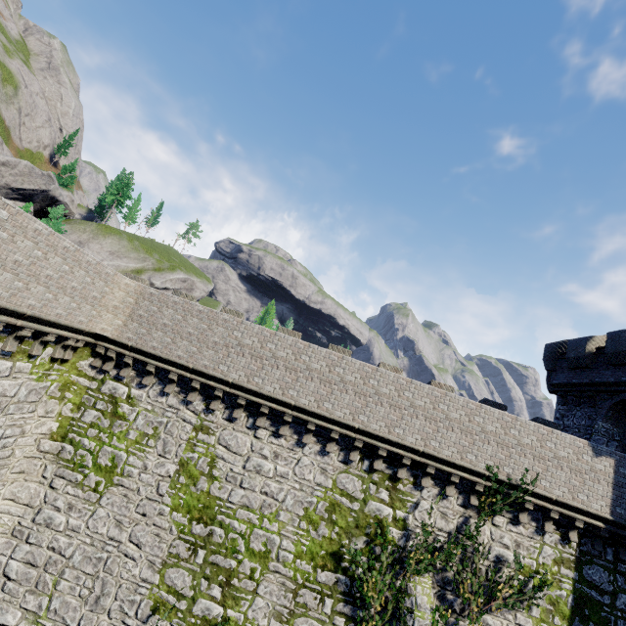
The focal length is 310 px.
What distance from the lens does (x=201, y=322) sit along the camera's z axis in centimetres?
1326

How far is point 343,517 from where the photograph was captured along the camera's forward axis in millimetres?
12148

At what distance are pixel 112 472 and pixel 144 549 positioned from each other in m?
3.02

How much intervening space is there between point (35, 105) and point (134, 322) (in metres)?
81.7

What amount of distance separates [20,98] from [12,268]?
80.0 m

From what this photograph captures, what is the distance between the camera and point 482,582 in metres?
11.8

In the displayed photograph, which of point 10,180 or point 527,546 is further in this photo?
point 10,180

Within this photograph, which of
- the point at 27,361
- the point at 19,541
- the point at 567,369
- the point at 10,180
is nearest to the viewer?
the point at 27,361

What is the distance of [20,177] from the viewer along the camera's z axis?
39.4 metres

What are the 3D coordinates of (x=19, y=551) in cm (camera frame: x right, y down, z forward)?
(-1074, 870, 1144)

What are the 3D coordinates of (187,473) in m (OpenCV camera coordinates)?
(-4.93, 6.32, 12.29)

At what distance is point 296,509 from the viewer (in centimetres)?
1216

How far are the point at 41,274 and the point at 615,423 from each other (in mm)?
26517

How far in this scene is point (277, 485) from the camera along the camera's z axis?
12.3 metres

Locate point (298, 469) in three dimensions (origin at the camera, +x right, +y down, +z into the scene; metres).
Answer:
(-0.57, 6.23, 12.50)

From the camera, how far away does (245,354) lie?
13.0m

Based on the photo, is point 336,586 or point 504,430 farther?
point 504,430

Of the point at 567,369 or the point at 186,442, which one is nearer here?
the point at 186,442

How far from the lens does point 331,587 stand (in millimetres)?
11578

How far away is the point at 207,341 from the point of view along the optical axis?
515 inches

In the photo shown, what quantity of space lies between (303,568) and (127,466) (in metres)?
7.80

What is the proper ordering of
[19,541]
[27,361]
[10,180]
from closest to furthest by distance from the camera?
[27,361]
[19,541]
[10,180]

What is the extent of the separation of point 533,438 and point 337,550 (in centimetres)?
893
